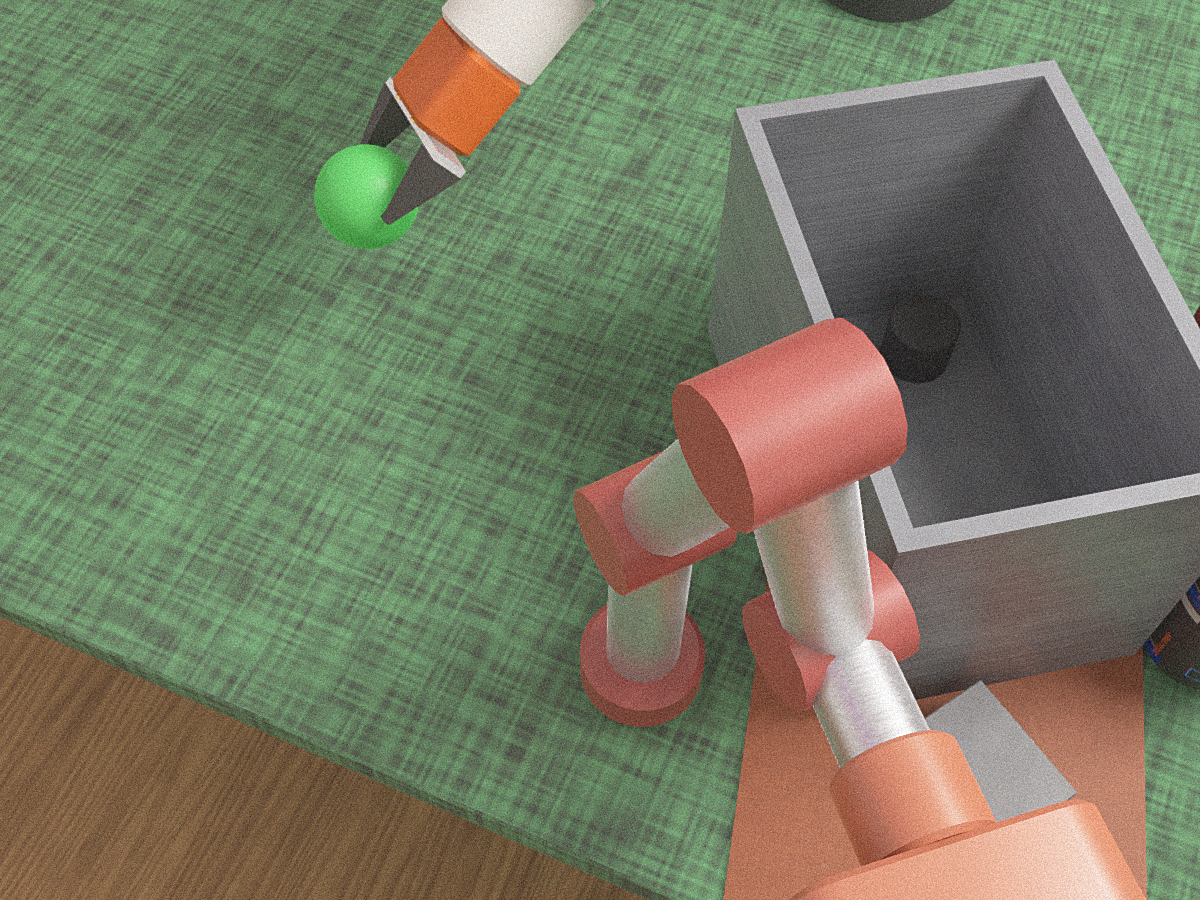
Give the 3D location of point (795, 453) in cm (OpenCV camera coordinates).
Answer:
(6.6, 0.1, 48.2)

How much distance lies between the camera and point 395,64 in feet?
3.82

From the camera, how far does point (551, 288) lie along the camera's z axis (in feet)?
3.43

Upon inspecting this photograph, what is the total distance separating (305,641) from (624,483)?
29.9 centimetres

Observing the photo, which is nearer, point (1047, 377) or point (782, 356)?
point (782, 356)

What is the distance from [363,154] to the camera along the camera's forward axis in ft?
2.94

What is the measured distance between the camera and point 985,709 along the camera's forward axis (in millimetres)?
835

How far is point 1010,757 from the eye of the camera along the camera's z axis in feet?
2.69

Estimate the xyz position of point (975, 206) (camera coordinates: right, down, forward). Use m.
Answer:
(0.251, -0.163, 0.950)

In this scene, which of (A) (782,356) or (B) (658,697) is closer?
(A) (782,356)

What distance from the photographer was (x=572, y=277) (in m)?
1.05

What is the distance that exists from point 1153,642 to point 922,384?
23.4 centimetres

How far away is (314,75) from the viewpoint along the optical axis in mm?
1158

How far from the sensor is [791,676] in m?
0.66

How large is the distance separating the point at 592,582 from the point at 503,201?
1.085 ft

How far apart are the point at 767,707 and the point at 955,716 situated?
11.4 cm

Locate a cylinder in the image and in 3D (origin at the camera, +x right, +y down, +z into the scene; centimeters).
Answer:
(920, 338), at (21.8, -7.6, 97.0)
